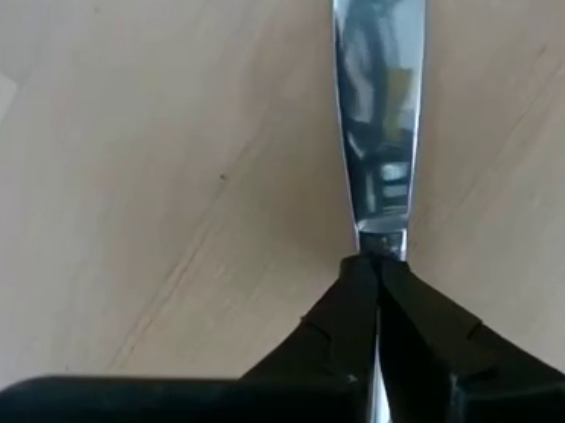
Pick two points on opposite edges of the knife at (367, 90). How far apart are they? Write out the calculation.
Real span ≈ 1.7 cm
Endpoints: (337, 90), (421, 90)
Span in pixels = 421 − 337 = 84 px
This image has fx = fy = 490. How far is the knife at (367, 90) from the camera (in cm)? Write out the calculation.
Distance from the camera = focal length × real span ÷ span in pixels = 490 × 1.7 ÷ 84 = 9.9 cm
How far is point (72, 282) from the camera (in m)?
0.109
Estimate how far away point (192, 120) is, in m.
0.101
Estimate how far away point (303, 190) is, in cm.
10.6
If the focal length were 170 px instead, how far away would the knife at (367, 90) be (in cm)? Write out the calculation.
Distance from the camera = focal length × real span ÷ span in pixels = 170 × 1.7 ÷ 84 = 3.4 cm
